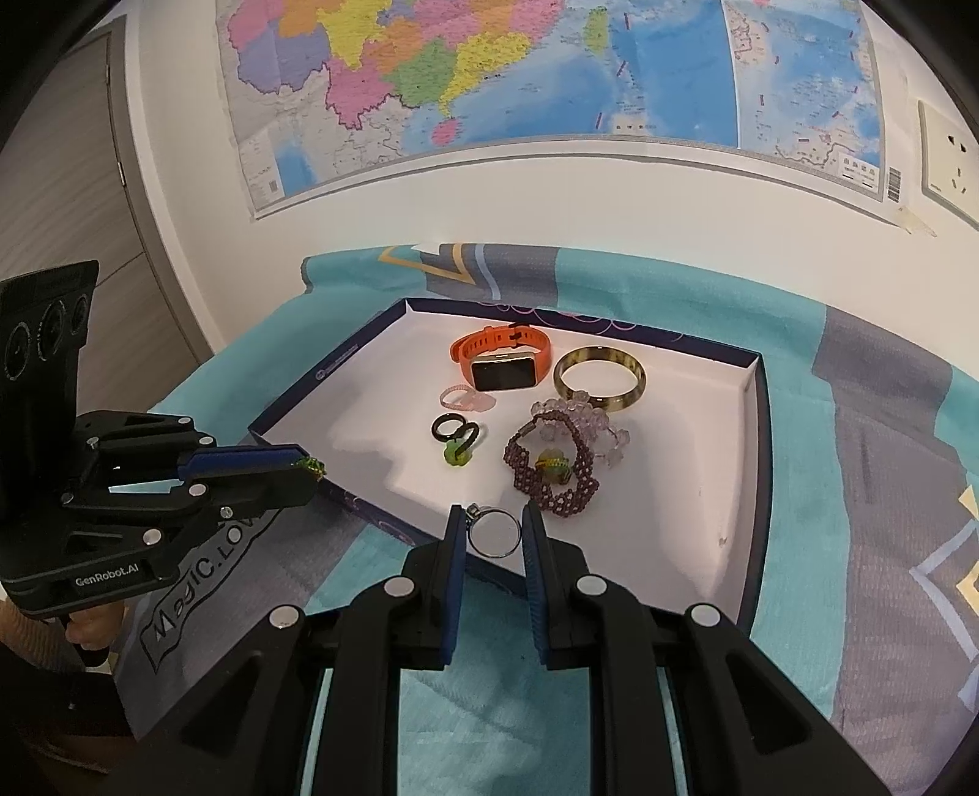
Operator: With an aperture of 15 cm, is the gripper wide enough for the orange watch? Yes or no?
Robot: yes
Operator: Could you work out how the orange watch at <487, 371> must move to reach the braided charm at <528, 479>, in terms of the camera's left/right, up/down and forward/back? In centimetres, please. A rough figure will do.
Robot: 2 cm to the right / 6 cm down / 5 cm back
